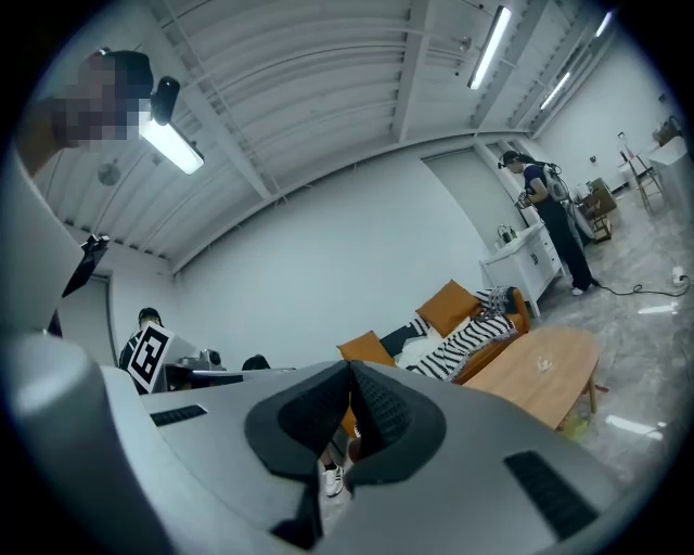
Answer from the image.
- When you look at this picture and think about how far things are from the camera, which would you say is nearer, the point at (307, 267) or the point at (475, 190)?
= point at (307, 267)
- Which has the lower depth value, the point at (390, 372) or the point at (387, 143)?
= point at (390, 372)
- Judge whether the point at (324, 279) lies more than 250 cm away from the camera. True or false?
= false
- If you measured from the camera, would the point at (485, 194) or the point at (468, 267) be closer?
= point at (468, 267)
- I'd like to know the distance between the point at (475, 190) and the point at (307, 267). Answer in cm. Leave out the unit.
= 289
